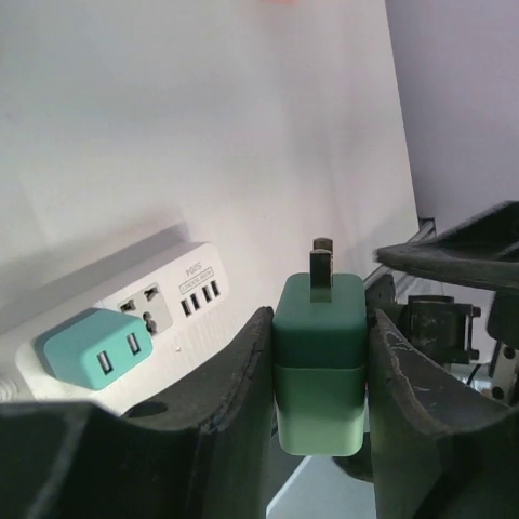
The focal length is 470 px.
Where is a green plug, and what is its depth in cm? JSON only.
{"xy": [319, 318], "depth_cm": 12.6}
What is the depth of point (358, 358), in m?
0.13
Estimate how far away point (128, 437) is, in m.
0.04
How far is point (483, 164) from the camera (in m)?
0.75
